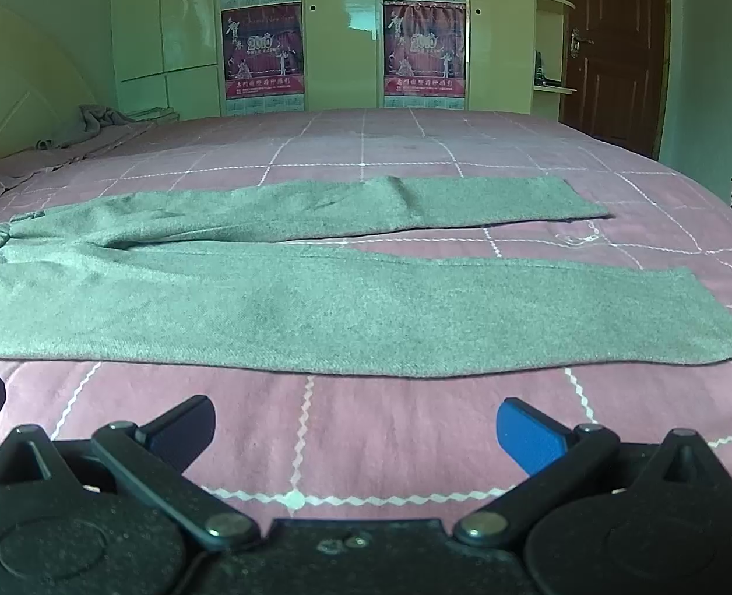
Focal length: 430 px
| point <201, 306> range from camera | 12 in |
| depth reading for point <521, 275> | 13 in |
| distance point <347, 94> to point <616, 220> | 66 in |
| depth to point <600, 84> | 86 in |
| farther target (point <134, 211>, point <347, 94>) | Point <347, 94> |
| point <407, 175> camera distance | 24 in |
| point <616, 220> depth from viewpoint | 19 in |
